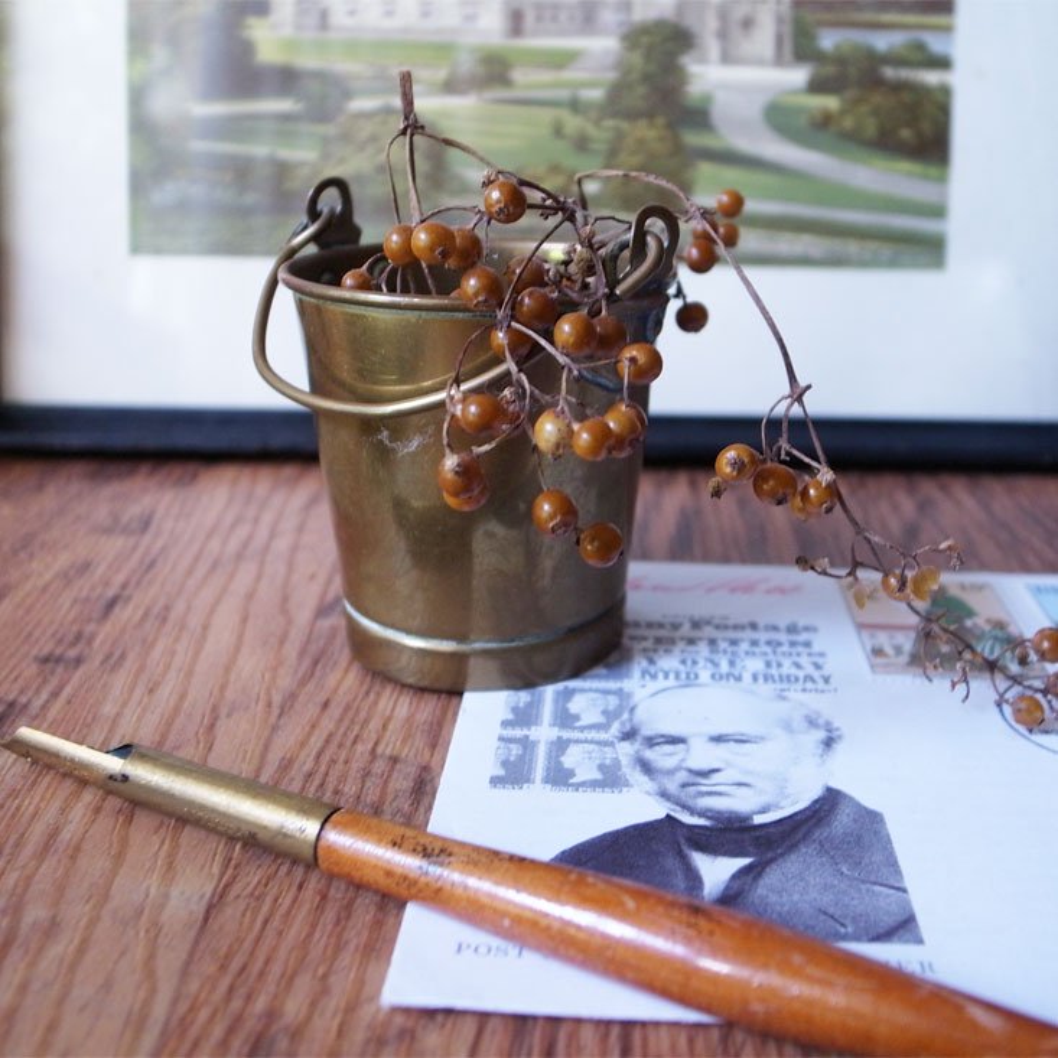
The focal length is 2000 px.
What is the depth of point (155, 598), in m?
0.368
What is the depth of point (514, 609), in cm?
32.1
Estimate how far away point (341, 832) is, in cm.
27.3
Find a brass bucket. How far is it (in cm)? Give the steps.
Pixel: (396, 451)
Edges: (331, 178), (534, 684)
Size in pixels = sqrt((534 - 331)^2 + (684 - 178)^2) = 545 px
True size ≈ 8.7 cm
Distance = focal length * true size / size in pixels = 2000 * 8.7 / 545 = 31.9 cm
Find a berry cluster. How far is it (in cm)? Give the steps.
Pixel: (536, 326)
Edges: (406, 84), (601, 565)
Size in pixels = sqrt((601 - 406)^2 + (565 - 84)^2) = 519 px
True size ≈ 7.5 cm
Distance = focal length * true size / size in pixels = 2000 * 7.5 / 519 = 28.9 cm
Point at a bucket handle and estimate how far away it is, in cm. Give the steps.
Pixel: (438, 397)
Edges: (253, 345), (671, 261)
Size in pixels = sqrt((671 - 253)^2 + (345 - 261)^2) = 426 px
True size ≈ 6.5 cm
Distance = focal length * true size / size in pixels = 2000 * 6.5 / 426 = 30.5 cm
